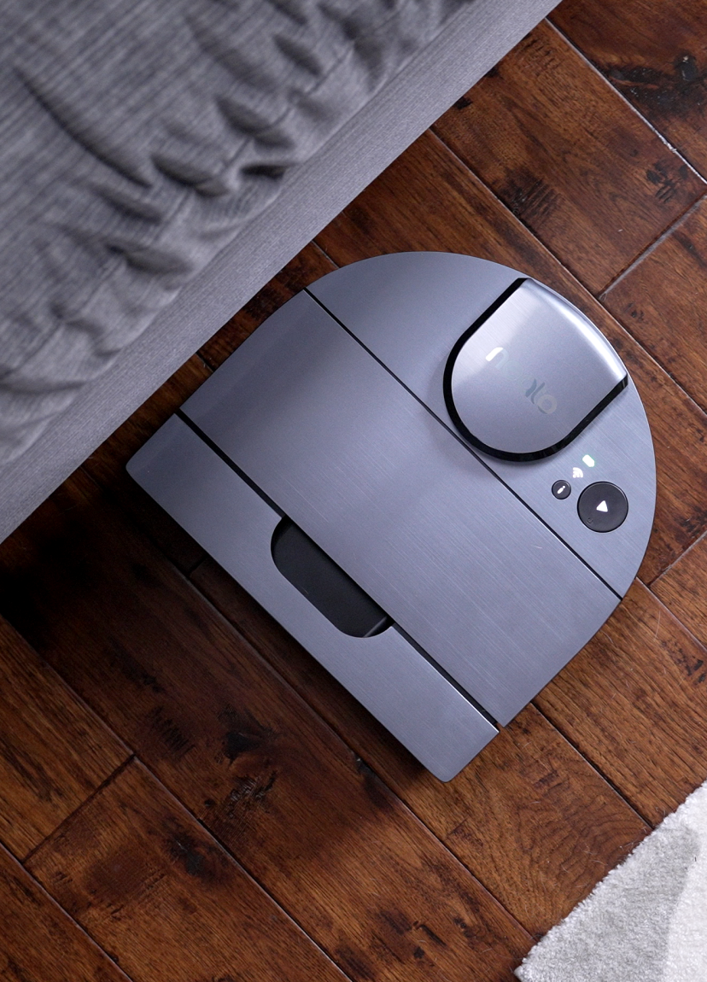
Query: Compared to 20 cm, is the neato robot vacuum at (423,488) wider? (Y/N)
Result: Y
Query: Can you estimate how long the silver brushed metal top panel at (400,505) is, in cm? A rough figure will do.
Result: 33 cm
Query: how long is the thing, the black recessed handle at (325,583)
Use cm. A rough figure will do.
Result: 11 cm
